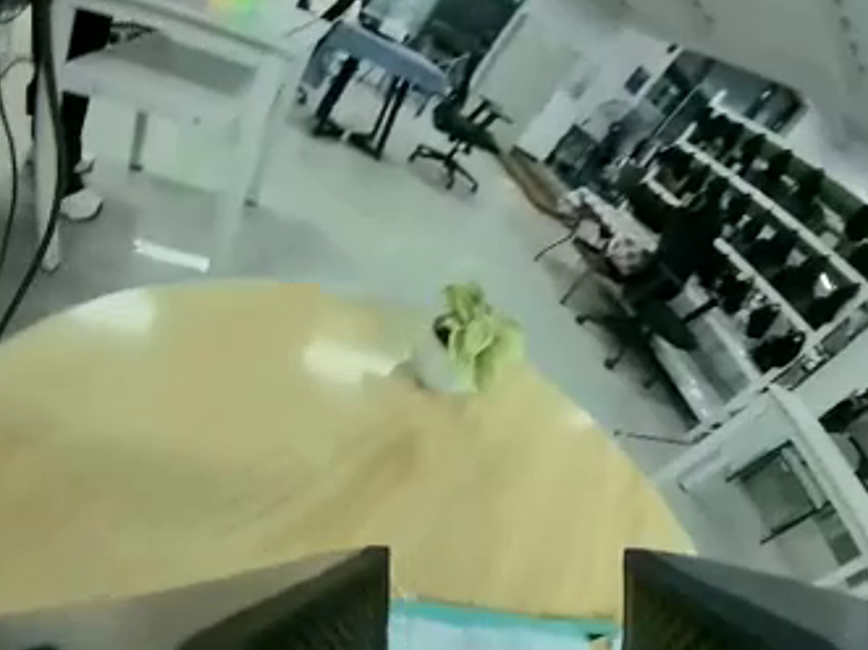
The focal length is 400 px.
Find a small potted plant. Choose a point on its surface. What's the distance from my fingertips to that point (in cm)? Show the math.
Where the fingertips would meet: pixel (469, 543), depth ~ 10.7 cm
Small potted plant: pixel (473, 339), depth ~ 26.1 cm
Ahead = object depth - fingertip depth = 26.1 - 10.7 = 15.4 cm
Right of the fingertips ~ -0.7 cm
Down from the fingertips ~ -6.4 cm
Distance = sqrt(ahead**2 + right**2 + down**2) = sqrt(15.4**2 + (-0.7)**2 + (-6.4)**2) = 16.7 cm
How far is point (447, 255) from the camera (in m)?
2.26
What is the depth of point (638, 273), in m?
2.55
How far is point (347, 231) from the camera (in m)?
1.84
